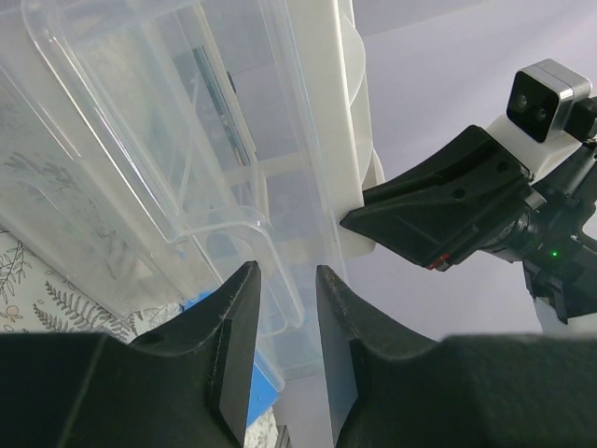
[request] the depth at the point at (x=484, y=219)? Give it in cm. Reply in plain English.
[reply] Looks like 26.1cm.
[request] the depth at the point at (x=198, y=285)? Give it in cm. Reply in plain English.
[reply] Looks like 28.4cm.
[request] the depth at the point at (x=471, y=217)? Give it in cm. Reply in plain English.
[reply] Looks like 25.9cm.
[request] the depth at the point at (x=36, y=379)? Give it in cm. Reply in plain English.
[reply] Looks like 3.1cm.
[request] the depth at the point at (x=319, y=383)? Give it in cm. Reply in plain English.
[reply] Looks like 74.9cm.
